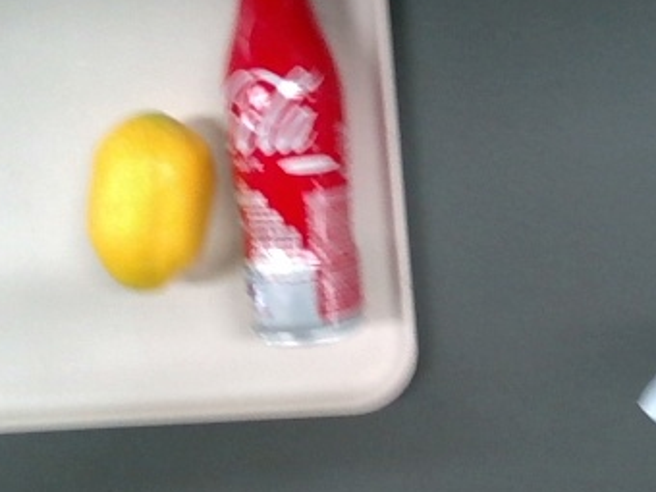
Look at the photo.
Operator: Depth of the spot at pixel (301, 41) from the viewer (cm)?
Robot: That's 32.2 centimeters.
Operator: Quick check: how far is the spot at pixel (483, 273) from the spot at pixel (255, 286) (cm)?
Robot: Straight line: 11.1 centimeters.
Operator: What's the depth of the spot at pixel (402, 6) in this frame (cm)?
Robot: I'd say 35.0 centimeters.
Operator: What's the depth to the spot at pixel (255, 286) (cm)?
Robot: Approximately 34.3 centimeters.
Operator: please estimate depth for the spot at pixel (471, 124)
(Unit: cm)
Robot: Around 35.3 centimeters.
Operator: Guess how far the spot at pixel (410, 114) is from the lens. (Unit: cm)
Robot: It's 35.8 centimeters away.
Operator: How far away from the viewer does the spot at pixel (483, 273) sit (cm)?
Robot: Close to 36.5 centimeters.
